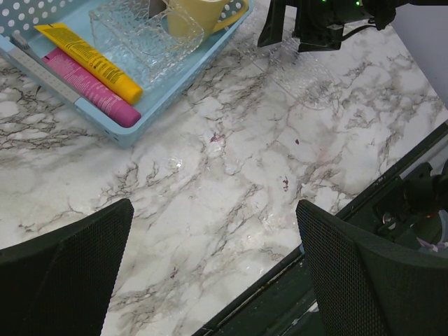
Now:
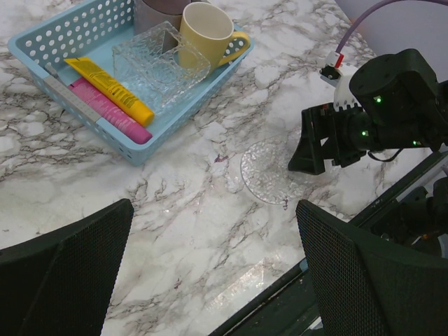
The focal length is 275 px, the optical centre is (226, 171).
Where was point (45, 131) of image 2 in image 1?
[19, 112]
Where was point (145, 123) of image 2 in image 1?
[132, 100]
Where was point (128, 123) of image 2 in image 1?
[113, 101]
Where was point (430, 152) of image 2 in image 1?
[437, 124]
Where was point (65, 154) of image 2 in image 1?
[45, 137]
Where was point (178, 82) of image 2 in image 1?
[167, 54]
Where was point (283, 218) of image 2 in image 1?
[283, 200]
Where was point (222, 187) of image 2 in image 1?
[219, 169]
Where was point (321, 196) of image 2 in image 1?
[323, 175]
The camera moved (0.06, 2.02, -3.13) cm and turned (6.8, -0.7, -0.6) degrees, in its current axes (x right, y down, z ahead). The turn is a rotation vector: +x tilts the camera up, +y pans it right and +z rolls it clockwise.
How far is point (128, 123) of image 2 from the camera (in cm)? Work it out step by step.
Same point in image 1: (113, 101)
Lens distortion: small
With the camera's turn undone = (113, 101) rotated by (-6.8, 0.7, 0.6) degrees = (120, 134)
Disparity in y = 134 - 123 = 11 px
Pixels from centre = 134 - 171 = -37 px
Depth = (focal length * move down - pixels from centre * move ahead) / disparity = (275 * 2.02 - (-37) * (-3.13)) / 11 = (555.5 - 115.81) / 11 = 439.69 / 11 = 40.0 cm
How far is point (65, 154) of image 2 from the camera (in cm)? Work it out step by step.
Same point in image 1: (45, 137)
Lens distortion: small
With the camera's turn undone = (45, 137) rotated by (-6.8, 0.7, 0.6) degrees = (51, 168)
Disparity in x = 51 - 65 = -14 px
Pixels from centre = 51 - 226 = -175 px
Depth = (focal length * move right - pixels from centre * move ahead) / disparity = (275 * 0.06 - (-175) * (-3.13)) / (-14) = (16.5 - 547.75) / (-14) = -531.25 / (-14) = 37.9 cm
